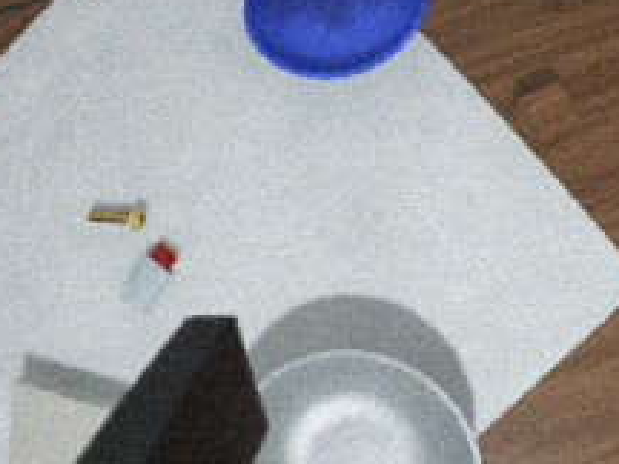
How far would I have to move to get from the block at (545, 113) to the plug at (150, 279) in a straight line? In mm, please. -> ~224 mm
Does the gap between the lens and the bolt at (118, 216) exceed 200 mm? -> yes
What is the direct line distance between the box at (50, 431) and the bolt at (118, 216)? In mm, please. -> ~124 mm
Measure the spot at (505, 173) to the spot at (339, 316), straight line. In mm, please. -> ~115 mm
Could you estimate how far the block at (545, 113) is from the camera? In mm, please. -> ~294 mm
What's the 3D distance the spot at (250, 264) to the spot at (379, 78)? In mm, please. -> ~121 mm
